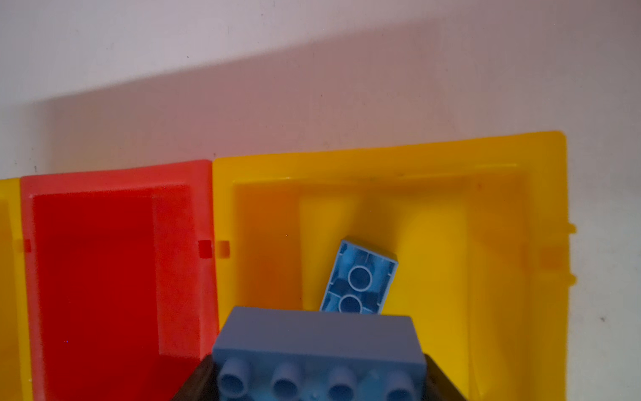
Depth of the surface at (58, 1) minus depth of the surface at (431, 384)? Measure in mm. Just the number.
169
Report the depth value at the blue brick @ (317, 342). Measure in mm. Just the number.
82
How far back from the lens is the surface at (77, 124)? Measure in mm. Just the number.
242
